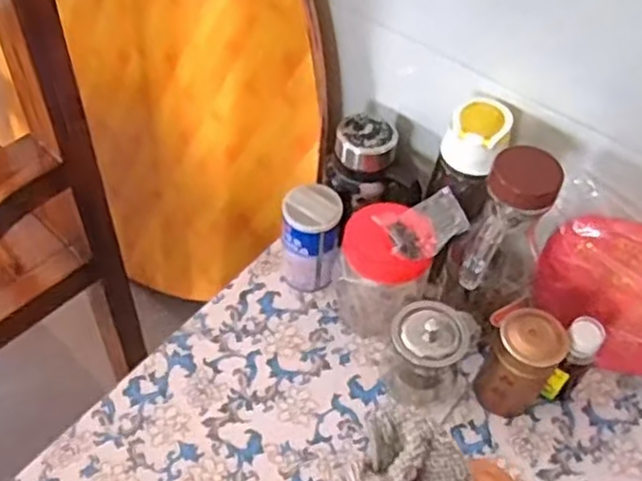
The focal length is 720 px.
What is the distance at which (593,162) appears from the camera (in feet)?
2.34

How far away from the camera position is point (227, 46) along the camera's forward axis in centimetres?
88.4

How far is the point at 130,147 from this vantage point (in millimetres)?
1190

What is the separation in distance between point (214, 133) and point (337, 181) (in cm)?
25.3

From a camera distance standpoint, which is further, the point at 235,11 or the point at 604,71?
the point at 235,11

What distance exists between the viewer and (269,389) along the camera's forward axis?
2.555 feet

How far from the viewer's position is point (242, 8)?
0.83 meters

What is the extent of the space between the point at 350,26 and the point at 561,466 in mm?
519

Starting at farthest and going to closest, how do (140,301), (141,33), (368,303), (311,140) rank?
(140,301)
(141,33)
(311,140)
(368,303)

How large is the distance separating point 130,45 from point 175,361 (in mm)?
481

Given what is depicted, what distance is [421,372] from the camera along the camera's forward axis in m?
0.73

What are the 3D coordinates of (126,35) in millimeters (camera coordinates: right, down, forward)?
(-273, -287, 1008)

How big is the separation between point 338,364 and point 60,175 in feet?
1.28

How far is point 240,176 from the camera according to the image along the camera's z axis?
3.365 feet

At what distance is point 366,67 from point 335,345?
317 mm

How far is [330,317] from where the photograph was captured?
836 millimetres

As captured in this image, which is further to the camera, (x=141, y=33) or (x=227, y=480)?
(x=141, y=33)

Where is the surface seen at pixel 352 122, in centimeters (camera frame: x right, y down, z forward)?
(3.5, -13.3, 80.9)

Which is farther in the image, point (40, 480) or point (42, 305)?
point (42, 305)

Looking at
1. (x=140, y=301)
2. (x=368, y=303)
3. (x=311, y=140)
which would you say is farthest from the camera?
(x=140, y=301)

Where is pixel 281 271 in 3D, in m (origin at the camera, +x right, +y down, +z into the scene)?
(-0.048, 0.037, 0.867)

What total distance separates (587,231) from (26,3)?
1.943ft

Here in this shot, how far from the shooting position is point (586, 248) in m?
0.74
